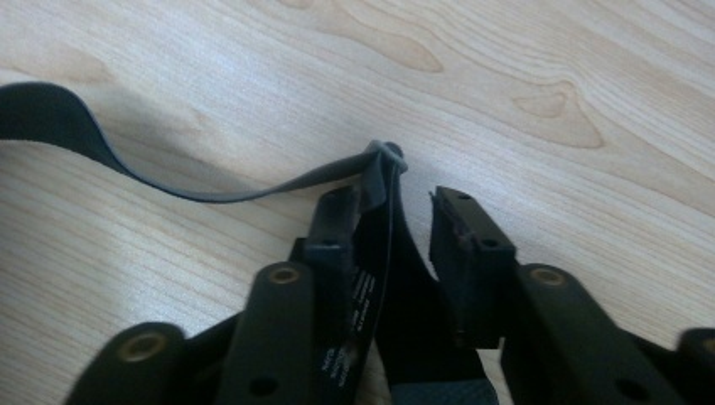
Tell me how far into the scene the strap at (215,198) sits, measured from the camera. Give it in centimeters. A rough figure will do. 11 centimeters.
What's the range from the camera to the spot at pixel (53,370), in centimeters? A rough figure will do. 10 centimeters.
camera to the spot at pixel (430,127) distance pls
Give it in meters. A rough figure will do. 0.13 meters.
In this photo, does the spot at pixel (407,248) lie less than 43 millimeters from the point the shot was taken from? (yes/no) No.
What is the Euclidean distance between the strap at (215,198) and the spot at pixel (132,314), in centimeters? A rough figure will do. 4 centimeters.
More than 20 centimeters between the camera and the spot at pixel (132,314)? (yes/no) No.
